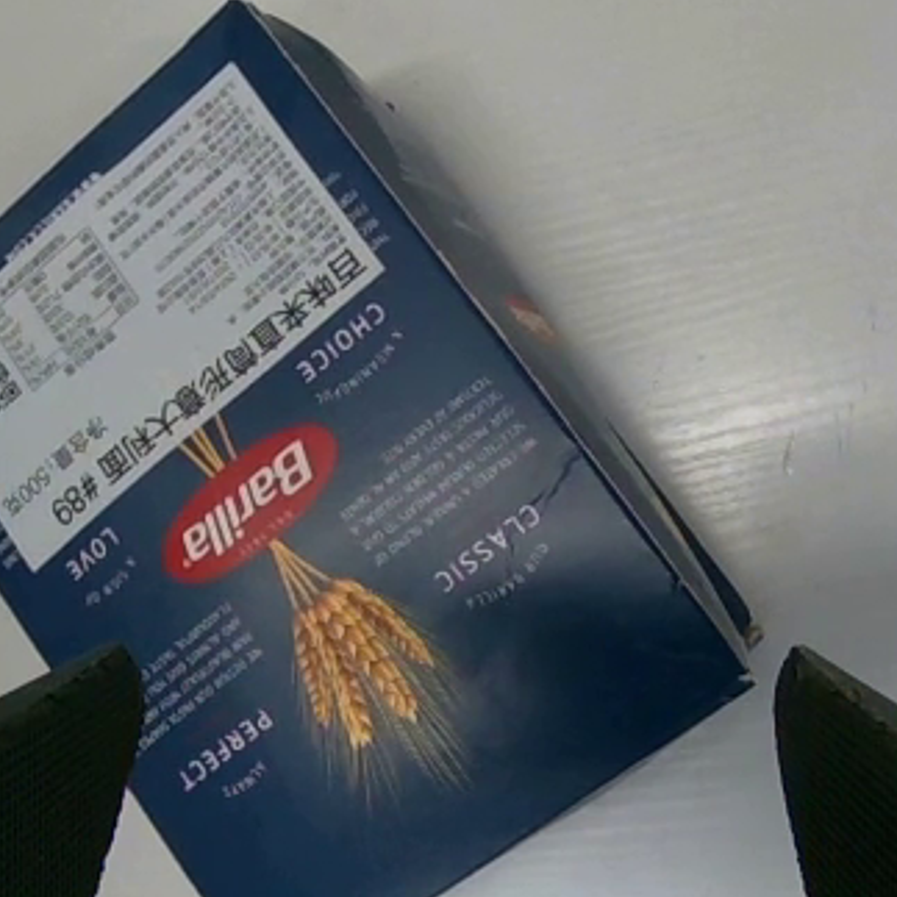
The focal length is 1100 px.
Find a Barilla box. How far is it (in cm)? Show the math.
Pixel: (237, 404)
Opposite edges: (69, 153), (528, 831)
Apparent span = √((528 − 69)² + (831 − 153)²) = 819 px
Real span ≈ 19.1 cm
Depth = focal length × real span ÷ apparent span = 1100 × 19.1 ÷ 819 = 25.7 cm
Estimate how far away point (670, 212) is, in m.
0.29
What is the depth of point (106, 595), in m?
0.26
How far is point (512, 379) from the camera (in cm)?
23.2
